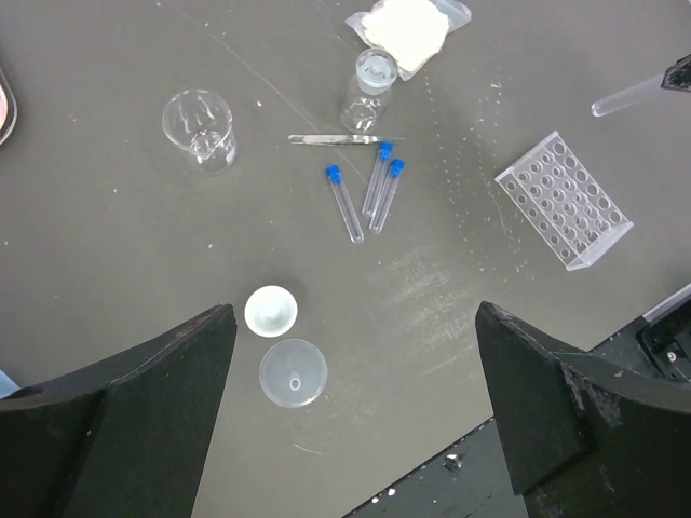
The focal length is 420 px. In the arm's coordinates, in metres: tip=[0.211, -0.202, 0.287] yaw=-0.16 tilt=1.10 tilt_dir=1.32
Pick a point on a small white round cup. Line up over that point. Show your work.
Small white round cup: pixel (272, 307)
Where the gripper would land: (311, 339)
Offset right in the picture ≈ -0.037 m
Offset up in the picture ≈ 0.027 m
Picture right, in the arm's axes = (cos(yaw), sin(yaw)) = (cos(-0.16), sin(-0.16)) = (0.987, -0.159)
Picture up, in the arm's axes = (-sin(yaw), cos(yaw)) = (0.159, 0.987)
Move = offset right × picture right + offset up × picture up = -0.037 × (0.987, -0.159) + 0.027 × (0.159, 0.987) = (-0.032, 0.033) m
Goal = tip + move = (0.211, -0.202) + (-0.032, 0.033) = (0.179, -0.169) m
Length of the move = √((-0.032)² + 0.033²) = 0.046 m
Lined up already (within 0.02 m)? 0.046 ≥ 0.02, so no
